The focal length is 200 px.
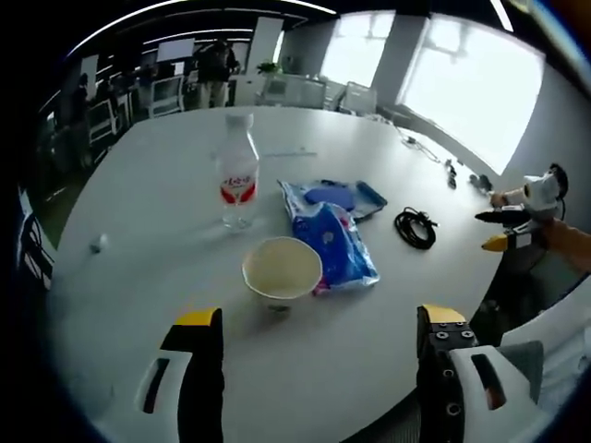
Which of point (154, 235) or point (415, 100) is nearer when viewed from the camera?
point (154, 235)

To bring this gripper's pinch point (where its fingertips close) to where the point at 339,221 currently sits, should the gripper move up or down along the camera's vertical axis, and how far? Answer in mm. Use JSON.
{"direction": "up", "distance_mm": 59}

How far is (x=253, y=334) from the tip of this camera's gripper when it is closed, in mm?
119

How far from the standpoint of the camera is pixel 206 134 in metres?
0.51

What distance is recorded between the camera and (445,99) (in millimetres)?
1609

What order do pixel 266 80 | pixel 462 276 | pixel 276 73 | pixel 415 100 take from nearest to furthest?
pixel 462 276
pixel 276 73
pixel 266 80
pixel 415 100

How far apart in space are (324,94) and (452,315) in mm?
2267

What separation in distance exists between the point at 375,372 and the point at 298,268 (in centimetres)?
16.4

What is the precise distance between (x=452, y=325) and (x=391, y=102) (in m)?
3.00

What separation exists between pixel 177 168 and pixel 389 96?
2910mm

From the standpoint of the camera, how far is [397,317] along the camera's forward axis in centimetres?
24.5

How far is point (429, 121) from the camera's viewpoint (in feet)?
6.19

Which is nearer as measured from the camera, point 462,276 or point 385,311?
point 385,311

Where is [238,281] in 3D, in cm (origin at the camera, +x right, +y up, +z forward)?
(-9.8, -7.0, 23.3)

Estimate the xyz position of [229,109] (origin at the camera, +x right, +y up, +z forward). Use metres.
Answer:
(-0.408, 0.566, 0.749)

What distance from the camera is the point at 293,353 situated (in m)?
0.19

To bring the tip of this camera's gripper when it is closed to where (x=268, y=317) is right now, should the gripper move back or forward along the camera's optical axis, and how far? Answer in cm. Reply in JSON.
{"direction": "forward", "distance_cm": 8.7}

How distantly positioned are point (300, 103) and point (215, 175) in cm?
185.5

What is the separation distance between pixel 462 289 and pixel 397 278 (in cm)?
17.7

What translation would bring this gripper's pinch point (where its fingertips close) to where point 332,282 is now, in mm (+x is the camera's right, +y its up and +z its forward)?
(26, -21, 123)

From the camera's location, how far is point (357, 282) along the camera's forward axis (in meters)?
0.23

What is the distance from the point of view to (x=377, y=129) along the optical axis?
1.02m

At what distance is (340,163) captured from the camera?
1.736 feet

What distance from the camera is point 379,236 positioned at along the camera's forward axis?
35.6 centimetres

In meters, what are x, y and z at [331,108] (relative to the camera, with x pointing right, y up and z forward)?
(0.225, 1.553, 2.211)

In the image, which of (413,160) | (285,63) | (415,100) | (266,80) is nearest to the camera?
(413,160)
